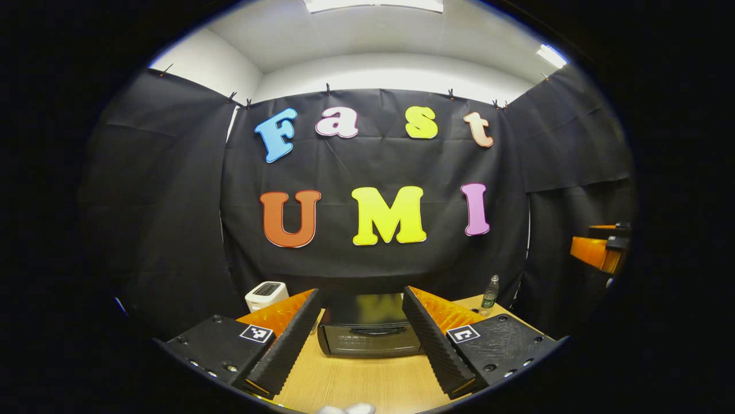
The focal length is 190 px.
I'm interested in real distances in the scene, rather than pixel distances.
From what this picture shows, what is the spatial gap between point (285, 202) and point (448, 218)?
73.0 centimetres

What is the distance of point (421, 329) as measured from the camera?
0.285 feet

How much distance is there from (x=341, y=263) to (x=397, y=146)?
2.108 ft

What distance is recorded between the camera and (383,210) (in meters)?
0.767

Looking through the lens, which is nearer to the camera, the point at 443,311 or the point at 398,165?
the point at 443,311

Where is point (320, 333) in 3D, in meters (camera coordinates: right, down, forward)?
(-0.104, 0.319, 0.323)

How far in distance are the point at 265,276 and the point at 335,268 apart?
0.348 metres

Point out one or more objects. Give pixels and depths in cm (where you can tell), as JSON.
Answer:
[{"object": "table", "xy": [368, 382]}, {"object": "black electric oven", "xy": [368, 329], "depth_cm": 32.4}, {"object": "small bottle", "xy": [488, 292], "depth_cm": 47.4}, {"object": "white toaster", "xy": [266, 294], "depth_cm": 50.4}]

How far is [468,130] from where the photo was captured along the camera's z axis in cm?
79.7

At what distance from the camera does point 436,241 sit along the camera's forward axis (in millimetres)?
745

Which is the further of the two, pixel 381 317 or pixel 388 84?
pixel 388 84

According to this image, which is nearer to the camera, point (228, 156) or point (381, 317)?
point (381, 317)

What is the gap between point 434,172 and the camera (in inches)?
31.38

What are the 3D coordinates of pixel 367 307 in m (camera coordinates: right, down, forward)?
(0.005, 0.294, 0.433)

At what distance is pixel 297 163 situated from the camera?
0.787 metres

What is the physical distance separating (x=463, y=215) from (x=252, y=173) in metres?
1.034

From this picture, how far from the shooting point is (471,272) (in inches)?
29.11

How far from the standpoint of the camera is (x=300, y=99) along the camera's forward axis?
2.727 feet
